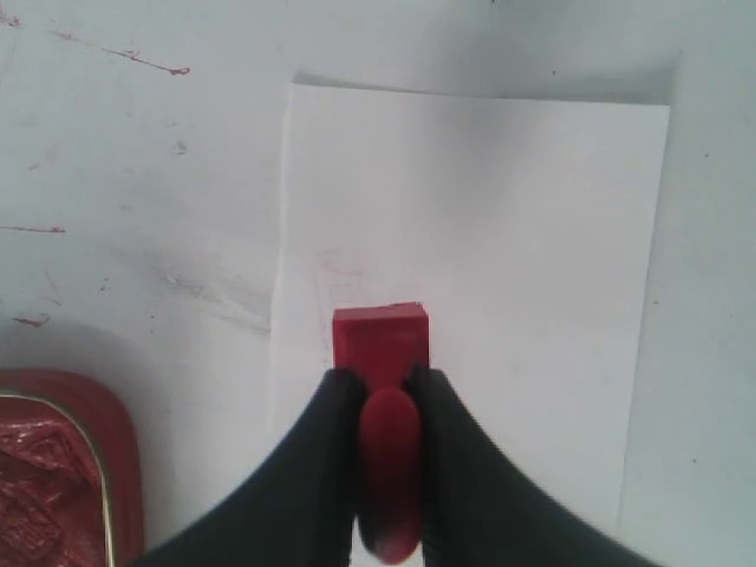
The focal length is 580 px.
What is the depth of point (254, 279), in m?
0.172
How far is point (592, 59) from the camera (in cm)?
16.8
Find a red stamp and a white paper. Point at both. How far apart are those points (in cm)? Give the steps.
Red stamp: pixel (380, 340), depth ≈ 11.6 cm
White paper: pixel (520, 236), depth ≈ 17.1 cm
Difference across the image ≈ 4.7 cm
Depth difference = 17.1 - 11.6 = 5.5 cm
Distance = √(difference across the image² + depth difference²) = √(4.7² + 5.5²) = 7.2 cm
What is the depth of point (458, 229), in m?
0.171
